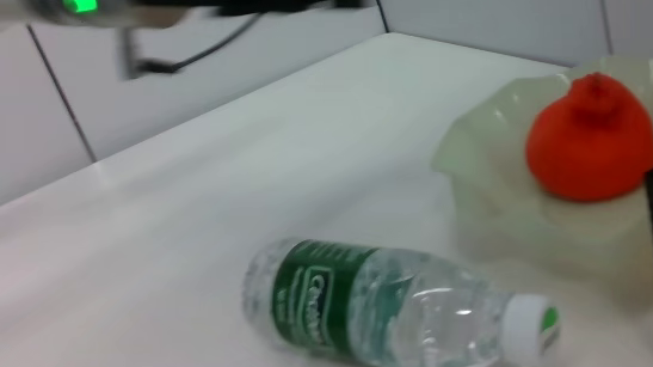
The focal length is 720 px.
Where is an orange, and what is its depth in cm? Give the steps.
Position in the image: (593, 140)
Endpoints: (544, 190), (640, 102)
Span in the image = √((640 - 544)² + (190 - 102)²) = 130 px
Physical span ≈ 8.6 cm
Depth = focal length · physical span / span in the image = 720 · 8.6 / 130 = 47.6 cm
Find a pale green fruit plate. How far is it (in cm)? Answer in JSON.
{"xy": [478, 156], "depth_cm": 52.1}
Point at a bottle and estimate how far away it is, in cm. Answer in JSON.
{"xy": [394, 309], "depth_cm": 36.0}
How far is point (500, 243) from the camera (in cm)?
46.9
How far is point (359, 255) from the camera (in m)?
0.387
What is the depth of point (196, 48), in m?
0.876
